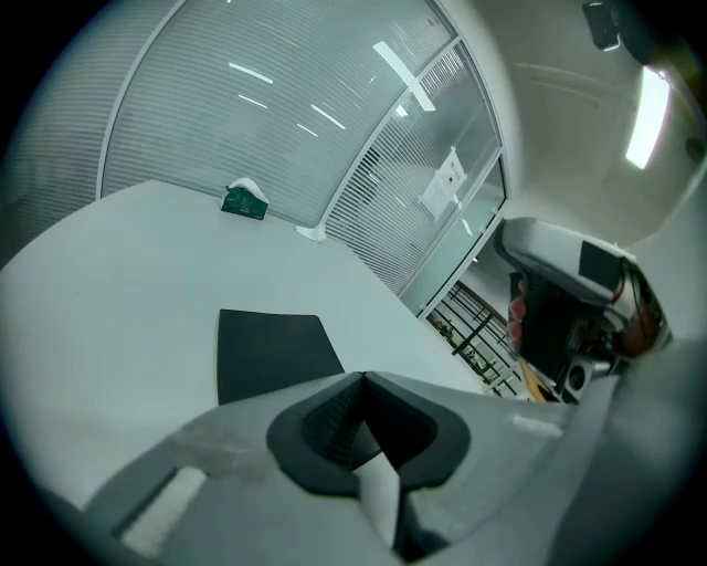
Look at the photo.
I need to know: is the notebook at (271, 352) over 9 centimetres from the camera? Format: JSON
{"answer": true}
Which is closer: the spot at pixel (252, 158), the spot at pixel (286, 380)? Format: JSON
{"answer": "spot at pixel (286, 380)"}
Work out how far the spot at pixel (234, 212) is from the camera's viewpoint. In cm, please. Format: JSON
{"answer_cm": 46.9}
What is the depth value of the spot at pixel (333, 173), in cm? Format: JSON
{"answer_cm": 70.3}
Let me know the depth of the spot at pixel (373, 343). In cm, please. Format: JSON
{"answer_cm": 32.2}
